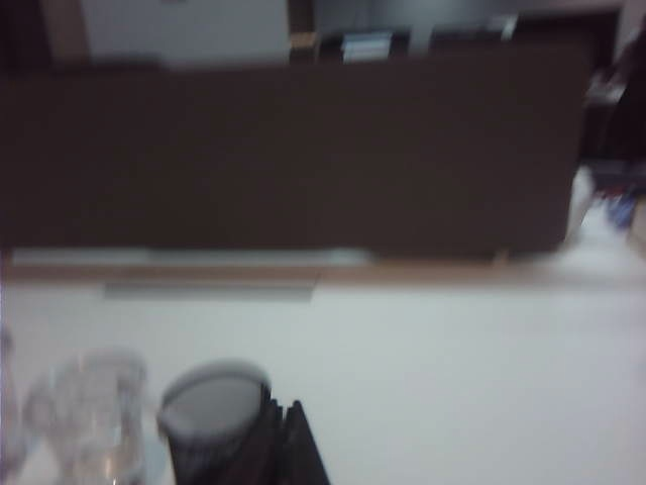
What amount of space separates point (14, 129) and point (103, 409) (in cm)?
71.5

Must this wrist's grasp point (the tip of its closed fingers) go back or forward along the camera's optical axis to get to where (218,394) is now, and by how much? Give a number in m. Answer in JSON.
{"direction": "forward", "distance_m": 0.303}

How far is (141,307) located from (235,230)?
224 mm

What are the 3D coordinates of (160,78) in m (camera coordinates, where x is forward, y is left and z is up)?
(0.778, 0.283, 0.274)

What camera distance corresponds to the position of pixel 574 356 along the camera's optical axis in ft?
1.84

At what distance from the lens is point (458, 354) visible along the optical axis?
576 millimetres

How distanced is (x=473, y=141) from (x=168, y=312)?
0.56 meters

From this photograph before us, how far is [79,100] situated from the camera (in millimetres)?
812

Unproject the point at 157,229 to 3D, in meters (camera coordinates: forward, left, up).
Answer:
(0.894, 0.332, 0.022)

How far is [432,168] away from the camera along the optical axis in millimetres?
778

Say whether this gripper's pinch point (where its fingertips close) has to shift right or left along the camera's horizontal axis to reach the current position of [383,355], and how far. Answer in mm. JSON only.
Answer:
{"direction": "right", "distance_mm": 78}

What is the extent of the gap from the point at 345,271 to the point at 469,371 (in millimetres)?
328

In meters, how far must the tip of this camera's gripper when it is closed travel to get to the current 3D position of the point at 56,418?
0.34

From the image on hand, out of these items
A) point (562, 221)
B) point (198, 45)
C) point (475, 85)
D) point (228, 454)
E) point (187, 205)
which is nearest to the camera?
point (228, 454)

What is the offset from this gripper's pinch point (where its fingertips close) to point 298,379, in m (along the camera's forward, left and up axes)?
(0.448, 0.027, -0.126)

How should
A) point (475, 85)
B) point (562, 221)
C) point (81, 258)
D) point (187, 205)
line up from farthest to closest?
point (81, 258) > point (187, 205) > point (562, 221) > point (475, 85)

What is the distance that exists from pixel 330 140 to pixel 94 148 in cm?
43.5

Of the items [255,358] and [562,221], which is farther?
[562,221]

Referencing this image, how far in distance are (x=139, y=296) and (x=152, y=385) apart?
0.26 metres

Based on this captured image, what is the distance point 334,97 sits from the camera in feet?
2.47

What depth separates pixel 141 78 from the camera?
782 mm

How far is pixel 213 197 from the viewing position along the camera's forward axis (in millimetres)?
851

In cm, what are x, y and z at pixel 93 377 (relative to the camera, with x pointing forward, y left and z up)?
(39.0, 19.9, -11.5)

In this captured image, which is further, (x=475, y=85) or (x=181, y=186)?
(x=181, y=186)

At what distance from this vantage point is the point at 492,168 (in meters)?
0.77

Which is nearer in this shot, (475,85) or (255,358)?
(255,358)

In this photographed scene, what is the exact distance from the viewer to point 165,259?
3.013 feet
